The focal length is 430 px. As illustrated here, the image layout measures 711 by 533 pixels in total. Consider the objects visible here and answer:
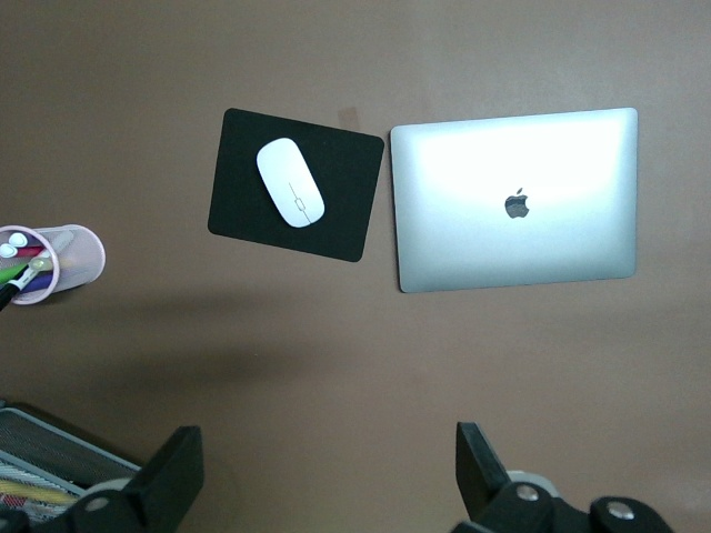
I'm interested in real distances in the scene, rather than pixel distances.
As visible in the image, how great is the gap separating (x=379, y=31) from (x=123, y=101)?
0.332m

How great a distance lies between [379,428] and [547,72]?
50.8 centimetres

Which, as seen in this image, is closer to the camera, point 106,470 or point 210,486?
point 106,470

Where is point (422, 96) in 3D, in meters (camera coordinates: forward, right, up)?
(0.529, 0.079, 0.216)

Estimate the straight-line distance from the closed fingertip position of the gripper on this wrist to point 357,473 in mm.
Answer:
498

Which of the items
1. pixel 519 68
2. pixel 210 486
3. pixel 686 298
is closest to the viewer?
pixel 519 68

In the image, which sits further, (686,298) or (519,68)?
(686,298)

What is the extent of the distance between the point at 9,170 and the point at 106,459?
1.325ft

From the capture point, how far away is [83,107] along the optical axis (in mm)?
543

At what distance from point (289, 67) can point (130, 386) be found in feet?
1.579

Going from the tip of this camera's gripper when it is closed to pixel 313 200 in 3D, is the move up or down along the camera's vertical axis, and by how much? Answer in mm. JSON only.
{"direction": "up", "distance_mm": 150}

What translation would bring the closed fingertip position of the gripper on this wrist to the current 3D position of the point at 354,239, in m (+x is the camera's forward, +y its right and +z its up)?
(0.394, 0.005, 0.104)

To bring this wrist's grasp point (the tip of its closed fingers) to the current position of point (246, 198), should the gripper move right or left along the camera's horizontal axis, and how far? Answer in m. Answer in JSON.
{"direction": "left", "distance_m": 0.135}

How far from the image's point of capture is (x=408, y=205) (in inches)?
21.38

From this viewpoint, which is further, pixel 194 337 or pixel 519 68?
pixel 194 337

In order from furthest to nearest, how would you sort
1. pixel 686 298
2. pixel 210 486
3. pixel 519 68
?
1. pixel 210 486
2. pixel 686 298
3. pixel 519 68

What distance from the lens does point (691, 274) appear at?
1.809ft

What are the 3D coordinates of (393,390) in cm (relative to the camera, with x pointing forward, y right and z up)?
(58.8, 4.8, -16.3)

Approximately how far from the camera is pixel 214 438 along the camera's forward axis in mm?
607

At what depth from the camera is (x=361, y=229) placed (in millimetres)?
556

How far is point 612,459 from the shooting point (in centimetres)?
59.3

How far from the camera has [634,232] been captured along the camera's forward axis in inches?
21.28

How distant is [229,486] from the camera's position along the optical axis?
2.027ft

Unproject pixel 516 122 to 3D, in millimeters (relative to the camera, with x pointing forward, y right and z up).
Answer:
(526, 193, 183)

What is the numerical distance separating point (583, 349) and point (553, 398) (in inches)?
3.06

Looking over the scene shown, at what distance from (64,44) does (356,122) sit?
37.6 cm

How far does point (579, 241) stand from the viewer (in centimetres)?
54.4
